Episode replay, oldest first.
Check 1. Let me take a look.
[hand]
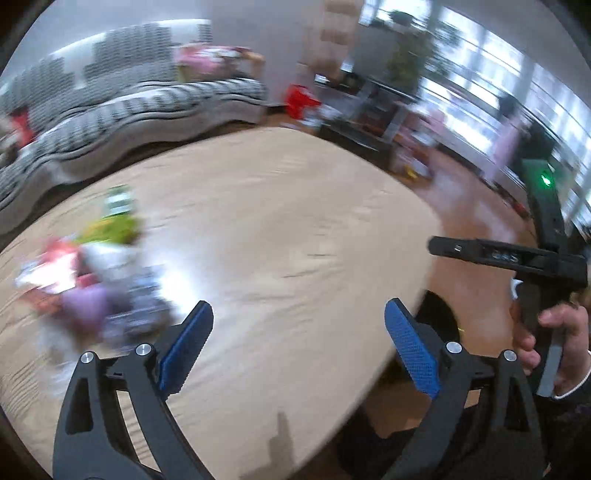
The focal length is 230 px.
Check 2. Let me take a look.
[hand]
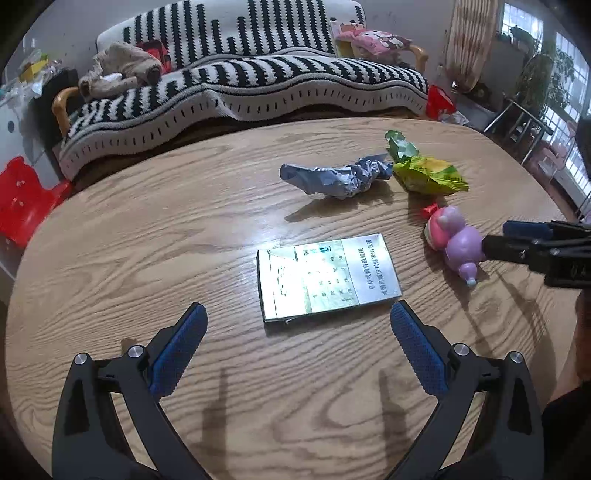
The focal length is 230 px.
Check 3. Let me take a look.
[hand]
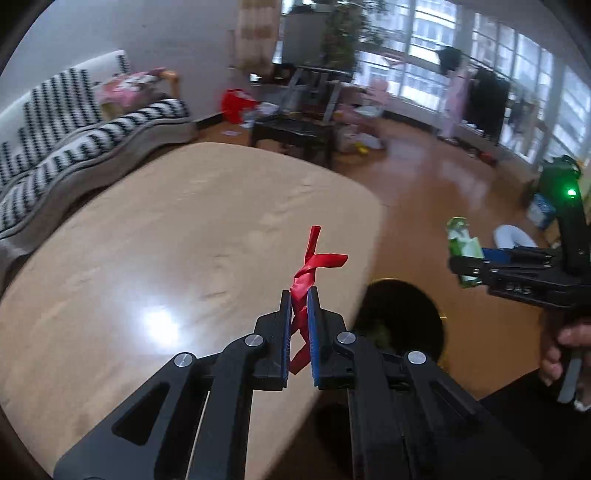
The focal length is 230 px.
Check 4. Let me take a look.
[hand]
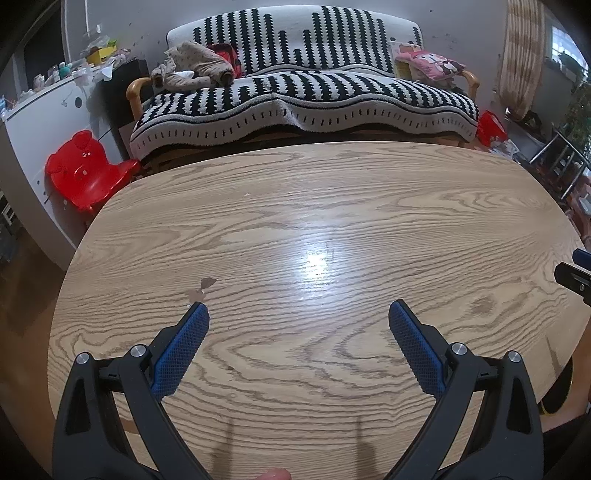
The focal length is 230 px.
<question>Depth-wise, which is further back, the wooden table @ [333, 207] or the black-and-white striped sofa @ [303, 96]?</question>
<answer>the black-and-white striped sofa</answer>
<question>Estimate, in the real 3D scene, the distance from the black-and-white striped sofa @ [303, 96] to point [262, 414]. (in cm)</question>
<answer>87.3 cm</answer>
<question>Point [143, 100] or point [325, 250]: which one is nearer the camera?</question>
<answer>point [325, 250]</answer>
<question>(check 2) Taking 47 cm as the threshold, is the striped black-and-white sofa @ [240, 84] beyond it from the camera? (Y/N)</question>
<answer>Y</answer>
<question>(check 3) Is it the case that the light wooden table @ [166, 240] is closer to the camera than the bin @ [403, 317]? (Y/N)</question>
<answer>Y</answer>
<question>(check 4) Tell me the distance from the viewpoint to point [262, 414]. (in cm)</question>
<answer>14.6 cm</answer>
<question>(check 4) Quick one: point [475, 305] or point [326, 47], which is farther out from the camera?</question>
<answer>point [326, 47]</answer>
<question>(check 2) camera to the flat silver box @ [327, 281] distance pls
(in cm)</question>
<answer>15.7 cm</answer>
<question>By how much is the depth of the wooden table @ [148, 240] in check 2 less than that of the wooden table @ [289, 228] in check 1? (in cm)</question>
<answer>12.3 cm</answer>
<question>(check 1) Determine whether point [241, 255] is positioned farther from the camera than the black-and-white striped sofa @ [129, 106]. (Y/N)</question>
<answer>N</answer>
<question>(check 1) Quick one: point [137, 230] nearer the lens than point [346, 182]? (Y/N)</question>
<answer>Y</answer>
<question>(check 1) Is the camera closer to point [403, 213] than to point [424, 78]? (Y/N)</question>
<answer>Y</answer>
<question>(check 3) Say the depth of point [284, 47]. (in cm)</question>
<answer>191.0 cm</answer>
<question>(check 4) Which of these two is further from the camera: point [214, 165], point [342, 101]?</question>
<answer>point [342, 101]</answer>
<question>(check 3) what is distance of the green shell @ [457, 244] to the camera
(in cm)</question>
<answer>19.3 cm</answer>
